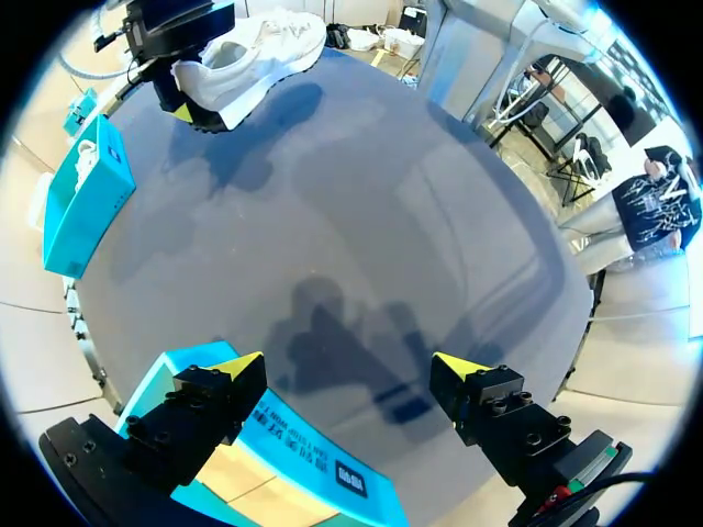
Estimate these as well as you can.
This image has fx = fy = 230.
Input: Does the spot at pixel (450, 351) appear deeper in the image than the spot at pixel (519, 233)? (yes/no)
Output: No
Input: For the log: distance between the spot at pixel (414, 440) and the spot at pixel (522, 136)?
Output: ~247 centimeters
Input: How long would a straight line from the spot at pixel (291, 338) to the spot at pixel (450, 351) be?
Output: ~24 centimeters
